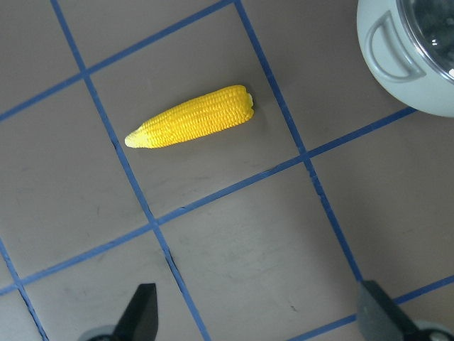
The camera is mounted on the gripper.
Suppose a sheet of paper hides the photo's right half. Would most of the pot handle be hidden? yes
Which way, left or right, would the corn travel in the picture if someone kicked it straight away from the pot handle? left
